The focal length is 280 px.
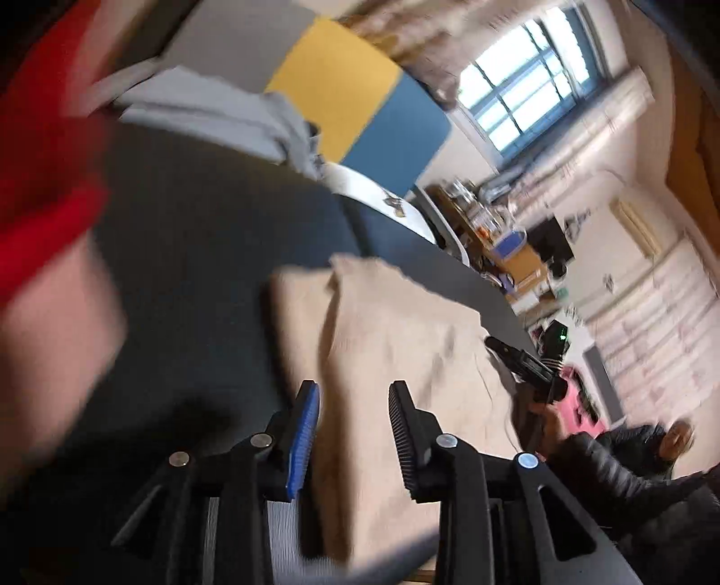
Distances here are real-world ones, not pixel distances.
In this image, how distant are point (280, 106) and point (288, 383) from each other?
799mm

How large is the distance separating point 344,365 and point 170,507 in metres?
0.172

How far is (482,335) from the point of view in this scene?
0.429 meters

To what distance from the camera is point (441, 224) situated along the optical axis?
1021 millimetres

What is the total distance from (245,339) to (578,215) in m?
2.306

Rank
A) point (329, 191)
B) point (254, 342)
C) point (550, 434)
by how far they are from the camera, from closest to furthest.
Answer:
point (254, 342), point (550, 434), point (329, 191)

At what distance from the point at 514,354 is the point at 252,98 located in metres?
0.851

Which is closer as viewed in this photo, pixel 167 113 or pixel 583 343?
pixel 167 113

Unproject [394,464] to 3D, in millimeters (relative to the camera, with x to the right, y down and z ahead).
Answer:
(31, 114, 188)

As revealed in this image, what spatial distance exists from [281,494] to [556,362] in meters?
0.442

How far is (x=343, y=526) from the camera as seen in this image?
0.455ft

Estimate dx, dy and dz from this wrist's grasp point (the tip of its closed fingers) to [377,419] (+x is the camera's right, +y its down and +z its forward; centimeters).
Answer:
(1.8, 4.6, 7.2)

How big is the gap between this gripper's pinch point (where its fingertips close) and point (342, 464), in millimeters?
73

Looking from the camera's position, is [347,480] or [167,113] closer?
[347,480]

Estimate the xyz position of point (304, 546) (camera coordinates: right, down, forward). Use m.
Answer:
(-0.031, 0.146, 0.126)

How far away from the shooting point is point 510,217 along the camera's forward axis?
1.519 metres

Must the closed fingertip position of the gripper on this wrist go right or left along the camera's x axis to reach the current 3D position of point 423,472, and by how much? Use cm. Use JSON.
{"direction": "right", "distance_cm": 2.1}

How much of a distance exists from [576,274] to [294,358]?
3462 millimetres

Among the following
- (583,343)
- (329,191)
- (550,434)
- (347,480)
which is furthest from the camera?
(583,343)

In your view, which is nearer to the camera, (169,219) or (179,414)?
(179,414)

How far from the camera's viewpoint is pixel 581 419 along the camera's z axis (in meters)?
0.998

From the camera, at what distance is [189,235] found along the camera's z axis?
0.673 feet

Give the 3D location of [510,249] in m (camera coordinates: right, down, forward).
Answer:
(1.303, -0.543, 2.010)

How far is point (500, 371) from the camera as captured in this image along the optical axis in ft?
1.296

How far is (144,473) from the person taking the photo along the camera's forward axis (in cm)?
9.7

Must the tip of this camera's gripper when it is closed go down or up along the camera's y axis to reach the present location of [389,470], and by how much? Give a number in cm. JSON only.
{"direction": "down", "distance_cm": 8.1}

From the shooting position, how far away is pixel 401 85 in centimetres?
76.5
